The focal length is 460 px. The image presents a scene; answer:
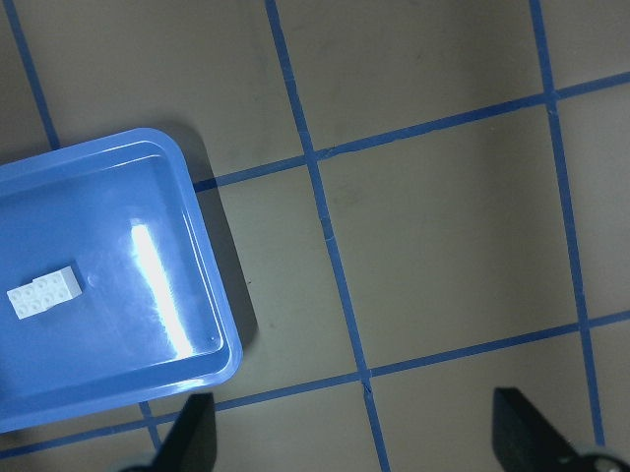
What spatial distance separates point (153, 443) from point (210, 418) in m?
0.451

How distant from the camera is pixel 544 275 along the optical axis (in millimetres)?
474

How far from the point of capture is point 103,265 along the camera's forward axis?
18.92 inches

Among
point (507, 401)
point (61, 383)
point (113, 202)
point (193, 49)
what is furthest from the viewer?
point (61, 383)

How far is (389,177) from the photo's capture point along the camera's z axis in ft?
1.502

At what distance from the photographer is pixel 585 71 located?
434 mm

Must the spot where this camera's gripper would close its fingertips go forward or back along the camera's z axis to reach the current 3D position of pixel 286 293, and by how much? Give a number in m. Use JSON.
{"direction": "forward", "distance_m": 0.323}

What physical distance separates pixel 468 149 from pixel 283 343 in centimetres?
27.6

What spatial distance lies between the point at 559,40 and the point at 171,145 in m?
0.376

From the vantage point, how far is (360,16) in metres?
0.429

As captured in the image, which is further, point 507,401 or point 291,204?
point 291,204

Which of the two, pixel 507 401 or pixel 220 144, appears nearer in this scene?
pixel 507 401

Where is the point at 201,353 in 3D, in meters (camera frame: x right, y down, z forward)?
(-0.125, 0.128, 0.497)

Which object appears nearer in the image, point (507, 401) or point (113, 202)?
point (507, 401)

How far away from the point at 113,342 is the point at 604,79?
567mm

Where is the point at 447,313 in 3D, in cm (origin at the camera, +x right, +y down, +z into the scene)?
(13.8, 8.2, 48.4)

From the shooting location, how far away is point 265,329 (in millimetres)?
492

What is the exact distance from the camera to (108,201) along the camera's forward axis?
46.7 centimetres

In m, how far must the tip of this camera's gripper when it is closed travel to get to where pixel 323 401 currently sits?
0.369

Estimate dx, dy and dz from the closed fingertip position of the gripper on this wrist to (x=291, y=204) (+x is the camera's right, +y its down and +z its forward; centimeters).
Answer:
(-3.7, -9.0, 30.5)

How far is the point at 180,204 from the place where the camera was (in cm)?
46.4

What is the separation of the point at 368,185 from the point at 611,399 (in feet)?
1.178

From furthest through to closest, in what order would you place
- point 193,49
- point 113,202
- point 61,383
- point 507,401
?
1. point 61,383
2. point 113,202
3. point 193,49
4. point 507,401

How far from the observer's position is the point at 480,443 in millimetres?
513

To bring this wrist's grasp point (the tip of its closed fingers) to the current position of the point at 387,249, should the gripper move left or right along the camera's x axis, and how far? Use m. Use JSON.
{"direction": "right", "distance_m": 0.061}

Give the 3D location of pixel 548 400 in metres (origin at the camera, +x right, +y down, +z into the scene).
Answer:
(0.254, 0.181, 0.501)
